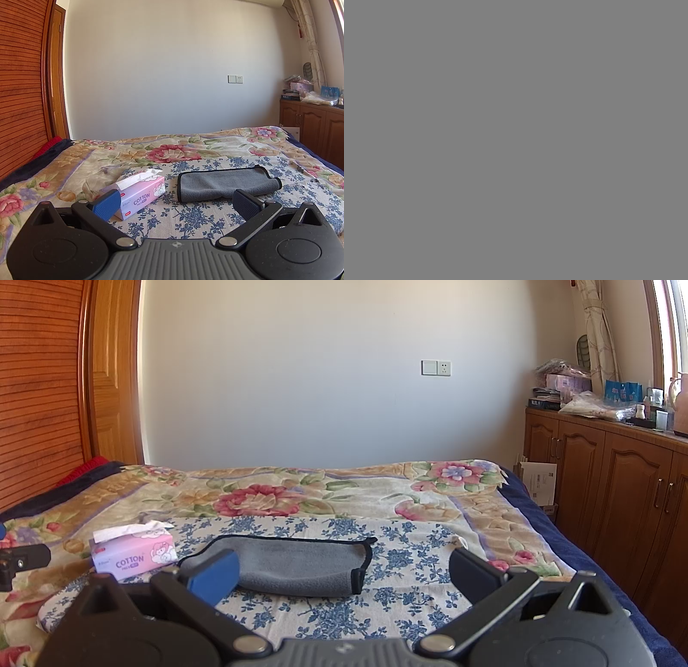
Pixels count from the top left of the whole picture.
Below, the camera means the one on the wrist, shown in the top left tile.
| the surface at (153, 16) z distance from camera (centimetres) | 158.6 |
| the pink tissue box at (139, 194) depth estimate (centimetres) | 40.3 |
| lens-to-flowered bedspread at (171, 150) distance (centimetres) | 94.5 |
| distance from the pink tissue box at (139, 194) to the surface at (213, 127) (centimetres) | 164.7 |
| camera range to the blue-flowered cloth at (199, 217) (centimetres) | 37.1 |
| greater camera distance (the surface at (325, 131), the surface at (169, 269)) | surface at (325, 131) |
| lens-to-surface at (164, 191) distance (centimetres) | 48.3 |
